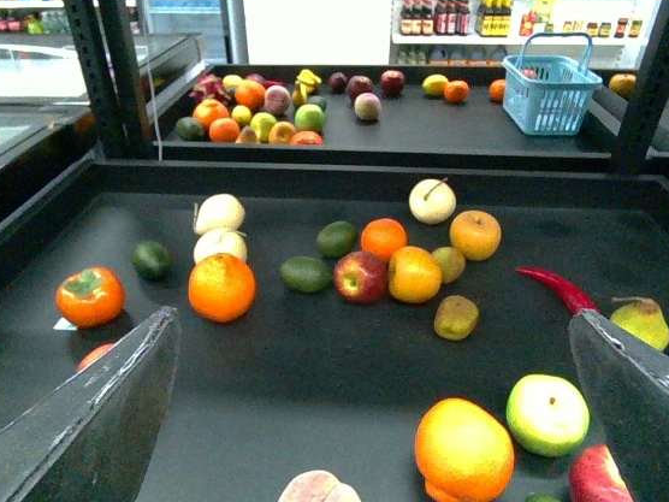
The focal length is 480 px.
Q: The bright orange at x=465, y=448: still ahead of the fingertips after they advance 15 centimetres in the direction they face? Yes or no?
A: yes
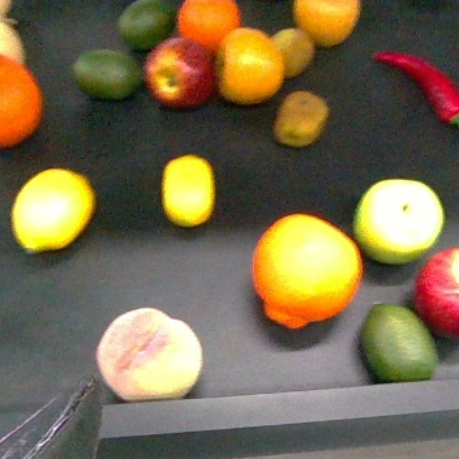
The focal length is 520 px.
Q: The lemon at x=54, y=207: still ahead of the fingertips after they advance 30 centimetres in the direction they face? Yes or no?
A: yes
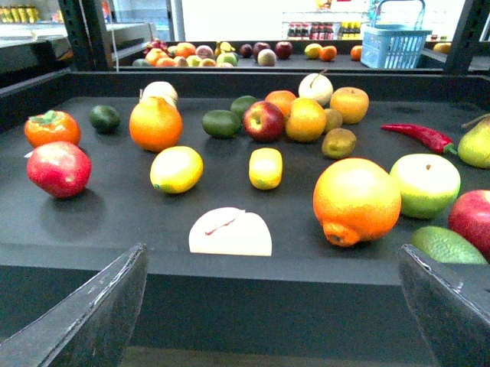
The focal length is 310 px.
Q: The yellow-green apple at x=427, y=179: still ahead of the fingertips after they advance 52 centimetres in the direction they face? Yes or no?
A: no
